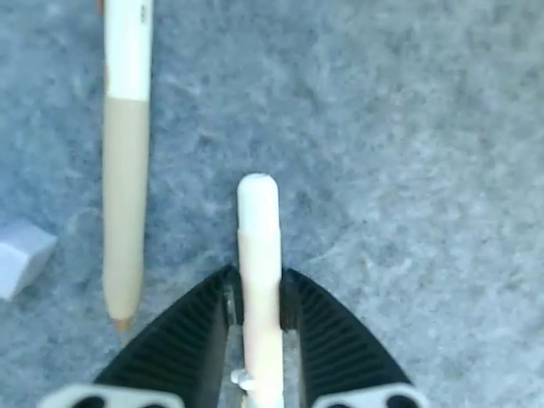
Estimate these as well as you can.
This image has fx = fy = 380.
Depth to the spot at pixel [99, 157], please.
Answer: 11.3 centimetres
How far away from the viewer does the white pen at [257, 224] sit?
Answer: 11.1 centimetres
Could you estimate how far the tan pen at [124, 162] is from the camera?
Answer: 10.3 centimetres
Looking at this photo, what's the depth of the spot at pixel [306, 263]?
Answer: 12.2 centimetres
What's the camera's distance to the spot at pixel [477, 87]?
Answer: 10.8 centimetres
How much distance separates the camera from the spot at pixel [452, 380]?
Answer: 13.5 centimetres
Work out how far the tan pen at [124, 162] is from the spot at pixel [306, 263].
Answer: 6.1 centimetres
